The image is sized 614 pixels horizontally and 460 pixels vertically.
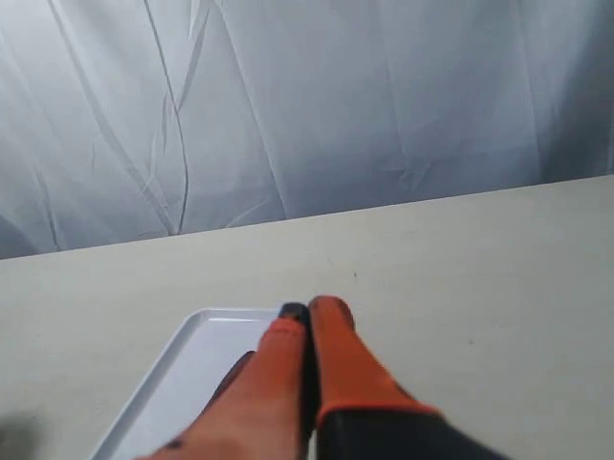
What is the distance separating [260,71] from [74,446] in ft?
1.994

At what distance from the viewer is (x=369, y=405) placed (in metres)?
0.073

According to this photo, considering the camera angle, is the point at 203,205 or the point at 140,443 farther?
the point at 203,205

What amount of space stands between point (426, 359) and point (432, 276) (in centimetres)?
13.6

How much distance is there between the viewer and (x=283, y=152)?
89.2 cm

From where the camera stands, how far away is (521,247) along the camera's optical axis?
24.55 inches

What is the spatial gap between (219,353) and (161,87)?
52.0 centimetres

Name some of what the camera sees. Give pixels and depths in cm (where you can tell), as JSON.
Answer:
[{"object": "tray", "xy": [182, 360], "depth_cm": 58.7}, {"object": "spoon", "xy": [237, 372]}]

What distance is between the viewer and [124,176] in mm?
975

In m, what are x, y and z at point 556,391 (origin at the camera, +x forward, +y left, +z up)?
(0.442, -0.226, -0.146)

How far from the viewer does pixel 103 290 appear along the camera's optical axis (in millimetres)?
767

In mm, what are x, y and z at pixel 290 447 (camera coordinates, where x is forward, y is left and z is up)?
(63, 2, -28)

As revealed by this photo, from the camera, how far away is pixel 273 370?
0.278 feet

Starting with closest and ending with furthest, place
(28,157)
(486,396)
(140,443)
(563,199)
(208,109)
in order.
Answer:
(486,396) < (140,443) < (563,199) < (208,109) < (28,157)

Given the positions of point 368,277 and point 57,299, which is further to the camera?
point 57,299

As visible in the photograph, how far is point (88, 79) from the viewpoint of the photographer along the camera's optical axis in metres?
0.878

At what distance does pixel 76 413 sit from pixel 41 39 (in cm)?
66.2

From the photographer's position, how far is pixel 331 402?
75 millimetres
